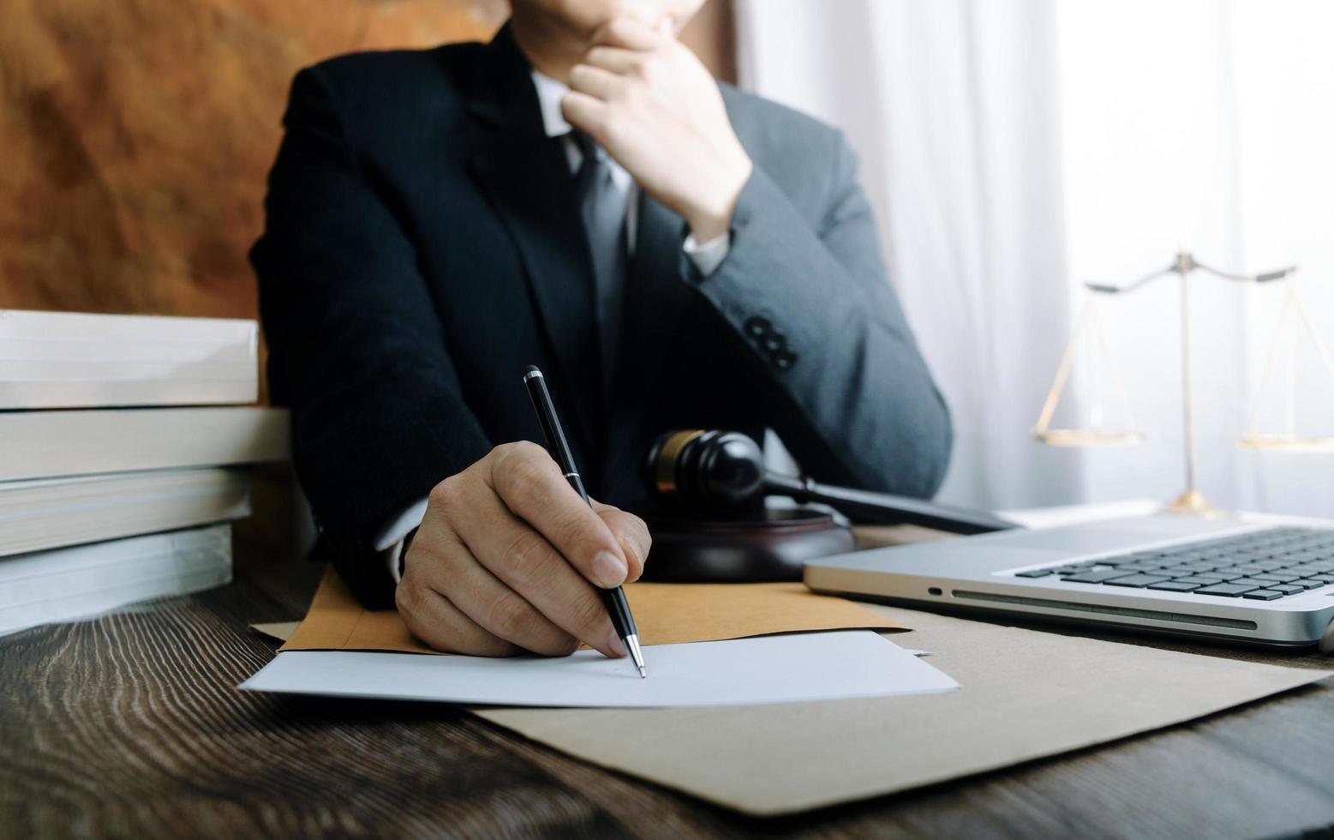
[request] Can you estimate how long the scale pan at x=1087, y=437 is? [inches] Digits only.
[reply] 3.3
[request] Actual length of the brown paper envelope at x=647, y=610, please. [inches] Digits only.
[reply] 11.3
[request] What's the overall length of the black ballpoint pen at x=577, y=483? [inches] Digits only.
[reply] 5.6
